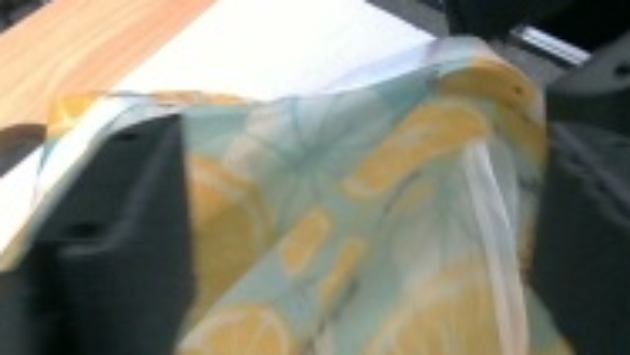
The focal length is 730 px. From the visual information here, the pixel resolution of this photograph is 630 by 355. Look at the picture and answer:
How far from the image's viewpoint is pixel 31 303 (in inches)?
3.03

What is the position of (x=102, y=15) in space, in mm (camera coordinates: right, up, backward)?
(-148, 112, -519)

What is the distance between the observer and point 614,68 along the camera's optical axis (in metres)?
0.151

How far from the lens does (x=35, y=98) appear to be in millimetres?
457

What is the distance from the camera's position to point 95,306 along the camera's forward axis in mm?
79

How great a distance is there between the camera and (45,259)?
0.079 metres

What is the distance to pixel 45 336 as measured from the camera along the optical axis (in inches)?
3.10

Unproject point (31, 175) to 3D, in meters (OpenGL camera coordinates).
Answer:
(-0.153, 0.000, -0.394)

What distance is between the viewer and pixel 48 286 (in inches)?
3.16

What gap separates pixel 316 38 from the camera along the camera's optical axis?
0.525m

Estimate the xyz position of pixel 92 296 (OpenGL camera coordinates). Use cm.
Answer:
(-2.4, -1.3, -7.9)

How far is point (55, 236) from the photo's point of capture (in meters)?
0.081
